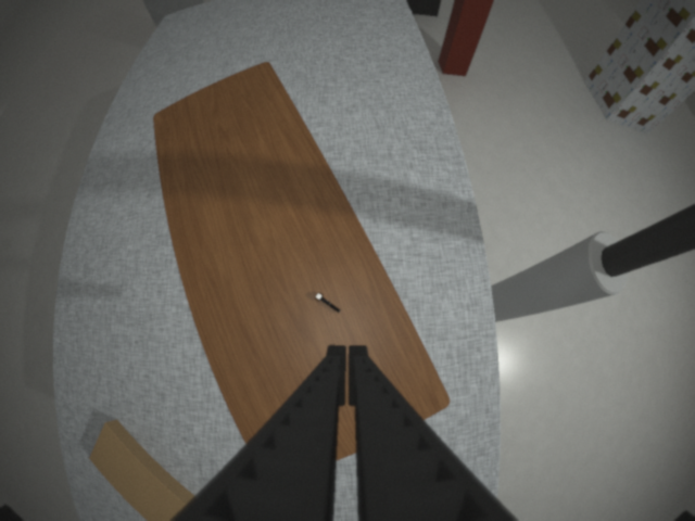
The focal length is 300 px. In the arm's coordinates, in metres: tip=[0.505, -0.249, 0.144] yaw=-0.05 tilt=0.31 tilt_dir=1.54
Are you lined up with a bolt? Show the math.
Bolt: pixel (326, 302)
Where the gripper would land: (348, 349)
Offset right in the picture ≈ -0.022 m
Offset up in the picture ≈ 0.047 m
Picture right, in the arm's axes = (cos(yaw), sin(yaw)) = (cos(-0.05), sin(-0.05)) = (0.999, -0.050)
Picture up, in the arm's axes = (-sin(yaw), cos(yaw)) = (0.050, 0.999)
Move = offset right · picture right + offset up · picture up = -0.022 · (0.999, -0.050) + 0.047 · (0.050, 0.999) = (-0.020, 0.048) m
Goal = tip + move = (0.505, -0.249) + (-0.020, 0.048) = (0.485, -0.201) m
Distance to move = √((-0.020)² + 0.048²) = 0.052 m
Lined up (within 0.02 m)? 0.052 ≥ 0.02, so no
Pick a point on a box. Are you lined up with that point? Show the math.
Box: pixel (137, 474)
Where the gripper would land: (348, 349)
Offset right in the picture ≈ -0.245 m
Offset up in the picture ≈ -0.174 m
Picture right, in the arm's axes = (cos(yaw), sin(yaw)) = (cos(-0.05), sin(-0.05)) = (0.999, -0.050)
Picture up, in the arm's axes = (-sin(yaw), cos(yaw)) = (0.050, 0.999)
Move = offset right · picture right + offset up · picture up = -0.245 · (0.999, -0.050) + (-0.174) · (0.050, 0.999) = (-0.253, -0.162) m
Goal = tip + move = (0.505, -0.249) + (-0.253, -0.162) = (0.252, -0.411) m
Distance to move = √((-0.253)² + (-0.162)²) = 0.300 m
Lined up (within 0.02 m)? 0.300 ≥ 0.02, so no
